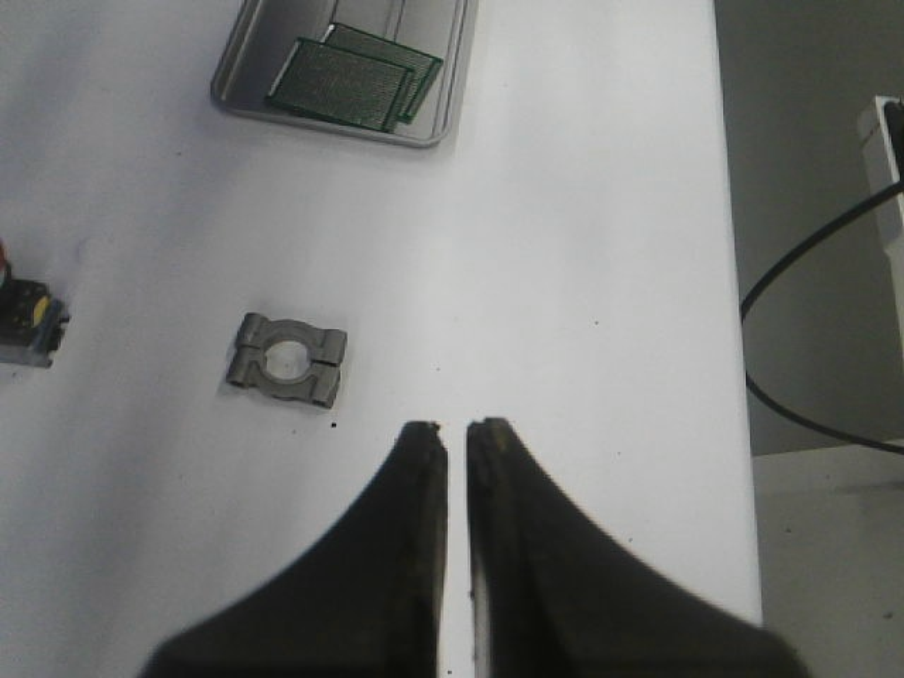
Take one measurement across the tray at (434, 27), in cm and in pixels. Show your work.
Actual size: about 15.2 cm
Edges: (230, 36), (464, 77)
Size in the image = sqrt((464 - 230)^2 + (77 - 36)^2) = 238 px
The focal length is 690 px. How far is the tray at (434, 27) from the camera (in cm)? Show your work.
Distance from the camera = focal length * actual size / size in the image = 690 * 15.2 / 238 = 44.1 cm
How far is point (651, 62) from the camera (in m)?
0.486
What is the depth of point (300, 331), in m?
0.353
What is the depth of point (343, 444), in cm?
33.7
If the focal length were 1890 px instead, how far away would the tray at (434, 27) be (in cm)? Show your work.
Distance from the camera = focal length * actual size / size in the image = 1890 * 15.2 / 238 = 120.7 cm
